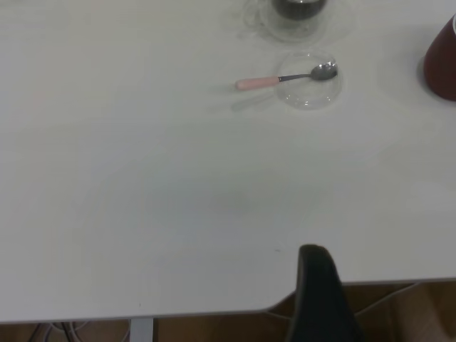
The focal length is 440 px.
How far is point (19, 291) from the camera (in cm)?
45.8
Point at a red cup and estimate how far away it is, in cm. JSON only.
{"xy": [440, 56], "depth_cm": 51.1}
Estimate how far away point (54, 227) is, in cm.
48.7
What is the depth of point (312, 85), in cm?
56.2
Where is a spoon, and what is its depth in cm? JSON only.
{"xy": [325, 71], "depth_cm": 56.3}
